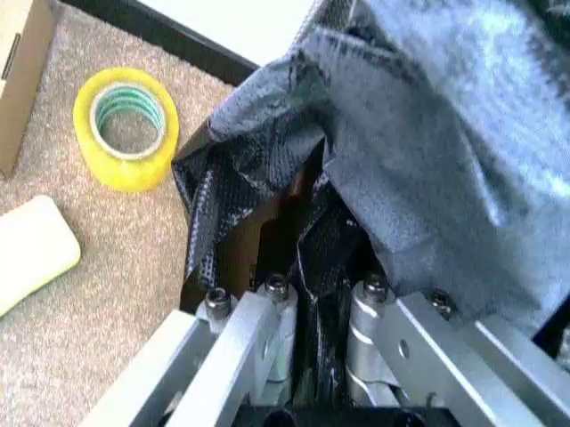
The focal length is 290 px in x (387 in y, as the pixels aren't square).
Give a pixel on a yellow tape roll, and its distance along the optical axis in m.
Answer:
[126,124], 0.400 m

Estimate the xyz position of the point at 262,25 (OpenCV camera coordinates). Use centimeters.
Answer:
(-2.9, -20.4, 41.1)

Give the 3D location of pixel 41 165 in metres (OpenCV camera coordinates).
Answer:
(-0.298, -0.045, 0.351)

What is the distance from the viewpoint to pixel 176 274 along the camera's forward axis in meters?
0.380

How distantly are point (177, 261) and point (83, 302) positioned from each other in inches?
4.31

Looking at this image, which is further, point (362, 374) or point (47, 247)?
point (47, 247)

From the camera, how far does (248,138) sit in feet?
0.345

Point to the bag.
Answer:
(418, 151)

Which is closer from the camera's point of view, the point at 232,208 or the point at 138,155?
the point at 232,208

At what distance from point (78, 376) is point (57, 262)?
0.096 m

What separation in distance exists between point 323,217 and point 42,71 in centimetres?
45.8

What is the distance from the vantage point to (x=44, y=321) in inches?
12.26

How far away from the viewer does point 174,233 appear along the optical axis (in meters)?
0.393

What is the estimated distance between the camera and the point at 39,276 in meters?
0.305

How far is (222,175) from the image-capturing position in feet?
0.363

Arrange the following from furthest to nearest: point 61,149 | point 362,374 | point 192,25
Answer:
point 192,25
point 61,149
point 362,374

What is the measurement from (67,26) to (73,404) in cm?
38.1

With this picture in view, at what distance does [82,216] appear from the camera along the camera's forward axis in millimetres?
353

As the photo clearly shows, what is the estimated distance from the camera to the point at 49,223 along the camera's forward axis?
0.314 meters
